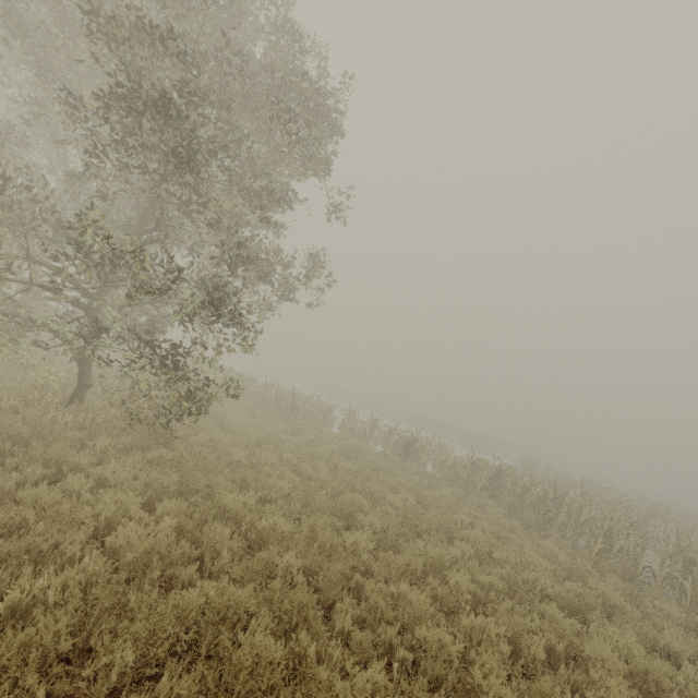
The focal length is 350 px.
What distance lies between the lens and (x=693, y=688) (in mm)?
5375

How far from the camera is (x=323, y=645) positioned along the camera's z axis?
4.00 m

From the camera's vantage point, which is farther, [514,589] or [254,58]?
[254,58]

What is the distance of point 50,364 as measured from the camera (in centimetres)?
1242

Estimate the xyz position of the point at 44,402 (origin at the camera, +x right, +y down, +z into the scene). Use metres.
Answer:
(-7.23, 1.28, 8.28)

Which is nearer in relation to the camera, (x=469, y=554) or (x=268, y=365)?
(x=469, y=554)

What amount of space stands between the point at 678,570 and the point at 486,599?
27.4 ft

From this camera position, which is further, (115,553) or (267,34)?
(267,34)

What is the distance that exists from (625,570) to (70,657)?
1279cm

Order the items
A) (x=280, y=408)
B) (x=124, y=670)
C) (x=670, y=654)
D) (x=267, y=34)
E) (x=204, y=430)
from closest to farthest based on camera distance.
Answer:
(x=124, y=670), (x=670, y=654), (x=267, y=34), (x=204, y=430), (x=280, y=408)

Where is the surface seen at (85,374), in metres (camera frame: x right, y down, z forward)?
(-6.82, 0.66, 9.04)

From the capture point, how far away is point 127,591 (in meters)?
3.88

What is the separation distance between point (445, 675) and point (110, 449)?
22.8ft

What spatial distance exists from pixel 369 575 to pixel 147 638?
3.71m

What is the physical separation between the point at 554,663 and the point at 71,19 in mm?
15376

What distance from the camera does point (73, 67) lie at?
843 centimetres

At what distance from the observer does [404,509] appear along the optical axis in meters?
9.11

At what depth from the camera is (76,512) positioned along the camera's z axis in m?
4.90

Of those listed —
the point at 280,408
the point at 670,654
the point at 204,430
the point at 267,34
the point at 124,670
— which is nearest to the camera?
the point at 124,670

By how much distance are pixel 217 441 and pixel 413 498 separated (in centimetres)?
613

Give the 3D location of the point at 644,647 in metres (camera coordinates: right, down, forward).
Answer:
(5.09, 5.15, 6.03)

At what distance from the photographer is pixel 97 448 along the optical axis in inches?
287

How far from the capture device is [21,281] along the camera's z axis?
24.3 feet
